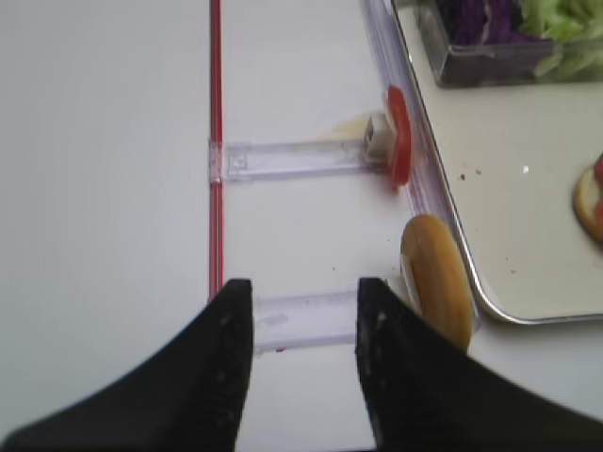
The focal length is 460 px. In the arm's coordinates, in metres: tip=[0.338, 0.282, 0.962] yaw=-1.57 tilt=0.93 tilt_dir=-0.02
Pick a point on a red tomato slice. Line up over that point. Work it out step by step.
Red tomato slice: at (397, 104)
Where the gripper would land: (291, 419)
Error right in the picture ~ 0.080 m
Error up in the picture ~ 0.217 m
Picture right, in the arm's axes = (cos(yaw), sin(yaw)) = (cos(-1.57), sin(-1.57)) = (0.001, -1.000)
Picture up, in the arm's axes = (-sin(yaw), cos(yaw)) = (1.000, 0.001)
Move = error right * picture right + error up * picture up = 0.080 * (0.001, -1.000) + 0.217 * (1.000, 0.001) = (0.217, -0.080) m
Goal = tip + move = (0.338, 0.282) + (0.217, -0.080) = (0.555, 0.202) m
Length of the move = sqrt(0.217**2 + (-0.080)**2) = 0.231 m
Already lined up (within 0.02 m)? 0.231 >= 0.02, so no
